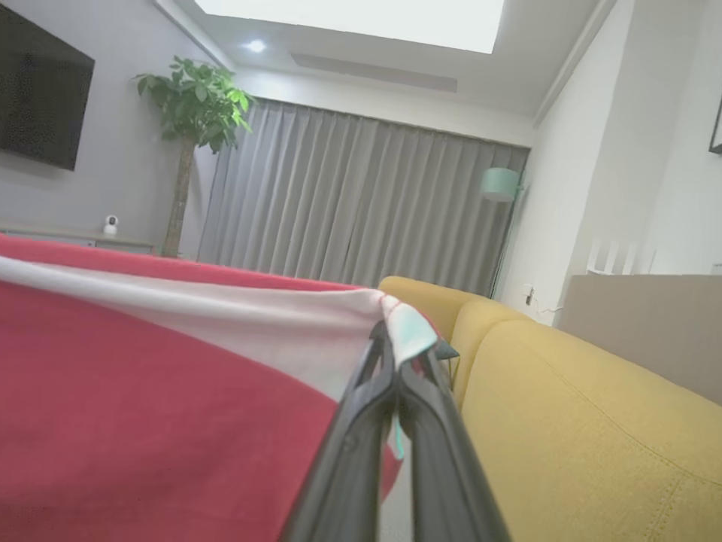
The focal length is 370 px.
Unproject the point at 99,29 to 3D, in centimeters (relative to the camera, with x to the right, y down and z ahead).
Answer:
(-167.6, -154.8, 256.6)

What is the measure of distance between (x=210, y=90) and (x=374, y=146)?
1462 mm

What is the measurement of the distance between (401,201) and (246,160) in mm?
1638

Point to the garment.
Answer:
[101, 400]

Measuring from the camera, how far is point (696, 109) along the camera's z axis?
1305 millimetres

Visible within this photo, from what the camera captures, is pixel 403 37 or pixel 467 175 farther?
pixel 467 175

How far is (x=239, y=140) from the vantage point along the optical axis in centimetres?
379.9

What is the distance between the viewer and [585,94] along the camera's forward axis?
6.323ft

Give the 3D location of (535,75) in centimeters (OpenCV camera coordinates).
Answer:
(130.8, -146.8, 277.3)

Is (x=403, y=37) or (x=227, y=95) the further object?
(x=227, y=95)

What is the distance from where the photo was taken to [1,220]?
2175 millimetres

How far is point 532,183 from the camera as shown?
287.3 cm

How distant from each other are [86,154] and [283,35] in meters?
1.761

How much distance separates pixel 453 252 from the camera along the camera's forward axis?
356.8cm

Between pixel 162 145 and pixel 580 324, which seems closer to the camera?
pixel 580 324

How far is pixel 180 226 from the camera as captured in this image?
11.213 ft

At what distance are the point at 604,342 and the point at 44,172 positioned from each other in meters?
3.090

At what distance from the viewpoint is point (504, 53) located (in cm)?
262.3
